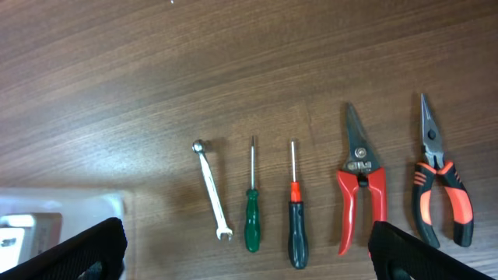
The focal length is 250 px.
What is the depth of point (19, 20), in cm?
38.1
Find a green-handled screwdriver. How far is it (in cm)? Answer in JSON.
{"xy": [253, 229], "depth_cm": 29.5}
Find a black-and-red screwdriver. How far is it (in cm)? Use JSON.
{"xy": [298, 240], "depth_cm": 28.4}
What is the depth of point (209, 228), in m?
0.320
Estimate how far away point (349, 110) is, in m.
0.296
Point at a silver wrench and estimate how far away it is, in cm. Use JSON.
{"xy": [199, 146], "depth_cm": 29.5}
